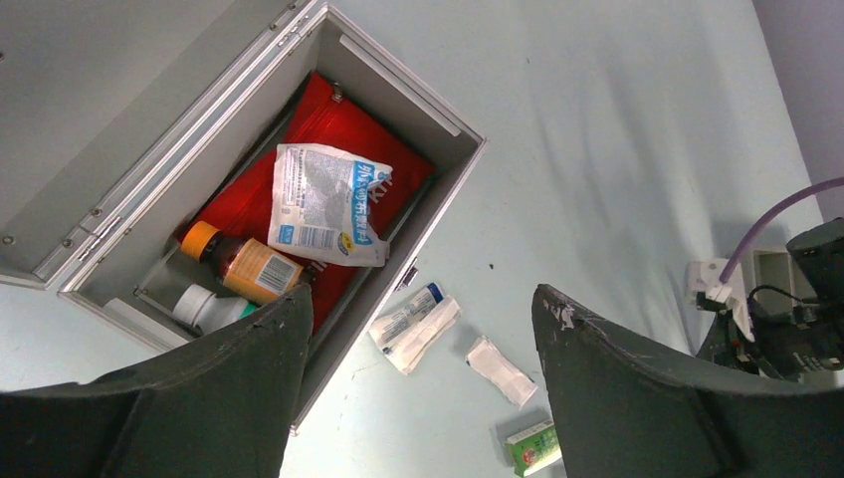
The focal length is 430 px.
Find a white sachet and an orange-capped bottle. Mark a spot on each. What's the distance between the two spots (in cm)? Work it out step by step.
White sachet: at (328, 204), depth ≈ 34.3 cm
Orange-capped bottle: at (244, 264), depth ≈ 32.5 cm
Gap in the image plane ≈ 7.6 cm
Depth gap = 34.3 - 32.5 = 1.8 cm
Distance = √(gap in the image plane² + depth gap²) = √(7.6² + 1.8²) = 7.8 cm
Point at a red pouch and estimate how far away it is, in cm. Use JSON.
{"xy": [348, 129], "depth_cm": 36.5}
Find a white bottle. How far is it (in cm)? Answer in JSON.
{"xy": [204, 307], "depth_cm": 32.7}
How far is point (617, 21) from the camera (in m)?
0.560
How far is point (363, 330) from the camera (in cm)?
28.3
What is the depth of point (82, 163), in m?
0.244
